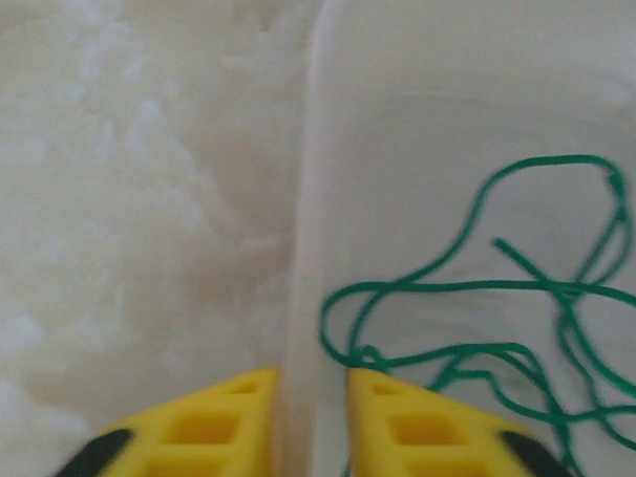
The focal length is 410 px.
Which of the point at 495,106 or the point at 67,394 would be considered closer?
the point at 67,394

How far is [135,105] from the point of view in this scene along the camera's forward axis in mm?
157

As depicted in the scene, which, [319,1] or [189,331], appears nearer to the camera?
[189,331]

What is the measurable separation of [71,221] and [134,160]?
0.03 m

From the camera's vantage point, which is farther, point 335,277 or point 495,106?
point 495,106

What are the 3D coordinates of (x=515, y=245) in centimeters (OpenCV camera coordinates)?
(7.6, 0.3, 15.9)

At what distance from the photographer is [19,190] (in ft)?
0.47

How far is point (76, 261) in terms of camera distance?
0.463 feet

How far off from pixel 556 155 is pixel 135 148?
0.547 ft

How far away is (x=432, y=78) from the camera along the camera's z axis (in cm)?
17.2

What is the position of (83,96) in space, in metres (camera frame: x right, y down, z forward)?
(-0.090, -0.054, 0.155)

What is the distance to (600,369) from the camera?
151mm

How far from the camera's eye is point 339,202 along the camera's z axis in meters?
0.16

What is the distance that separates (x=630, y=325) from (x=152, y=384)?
175 millimetres

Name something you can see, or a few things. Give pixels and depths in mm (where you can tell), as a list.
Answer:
- green cable (486, 288)
- white bin (306, 193): 157 mm

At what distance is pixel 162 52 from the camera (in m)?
0.16

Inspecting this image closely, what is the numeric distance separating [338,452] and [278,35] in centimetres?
16.3

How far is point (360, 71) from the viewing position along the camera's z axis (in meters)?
0.17
